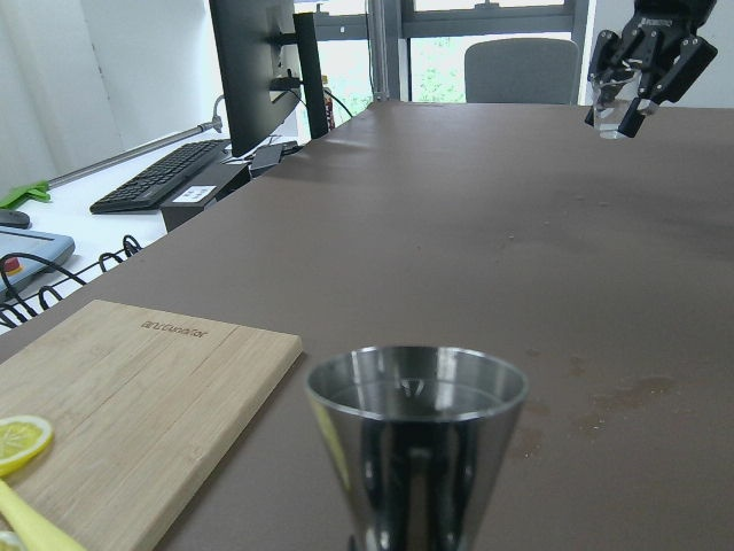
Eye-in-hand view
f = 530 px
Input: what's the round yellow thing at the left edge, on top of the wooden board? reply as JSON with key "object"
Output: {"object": "lemon slice"}
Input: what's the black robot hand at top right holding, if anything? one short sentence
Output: It is holding a small clear cup or glass.
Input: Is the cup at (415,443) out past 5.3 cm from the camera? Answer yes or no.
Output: yes
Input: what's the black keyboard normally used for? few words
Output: typing on a computer
